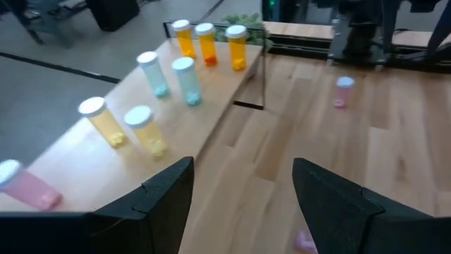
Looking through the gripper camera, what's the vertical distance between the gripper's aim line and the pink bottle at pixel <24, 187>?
6.5 cm down
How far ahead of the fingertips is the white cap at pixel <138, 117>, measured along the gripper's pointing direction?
11.4 cm
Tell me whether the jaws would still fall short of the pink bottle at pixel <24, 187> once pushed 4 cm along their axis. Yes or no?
yes
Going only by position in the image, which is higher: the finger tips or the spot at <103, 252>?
the finger tips
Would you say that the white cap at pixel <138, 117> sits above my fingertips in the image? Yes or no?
yes
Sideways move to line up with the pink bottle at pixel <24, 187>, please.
19.5 cm to the left
